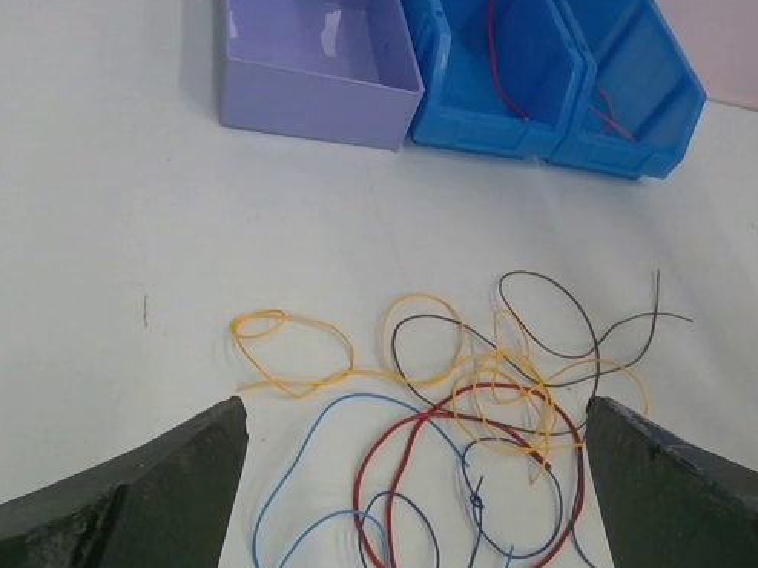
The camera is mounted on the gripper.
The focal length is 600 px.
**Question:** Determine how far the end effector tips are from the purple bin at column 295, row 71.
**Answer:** 0.423m.

